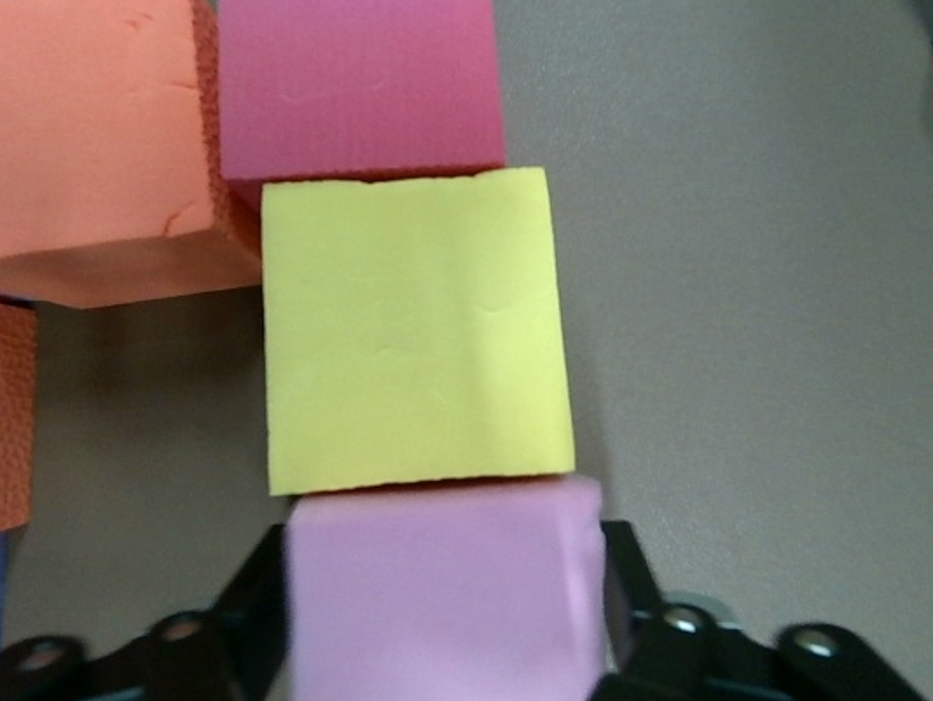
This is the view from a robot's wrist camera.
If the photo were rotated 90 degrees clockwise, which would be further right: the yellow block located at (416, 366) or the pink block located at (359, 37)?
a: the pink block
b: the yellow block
a
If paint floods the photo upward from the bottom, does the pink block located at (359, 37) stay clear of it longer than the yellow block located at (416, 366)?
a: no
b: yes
b
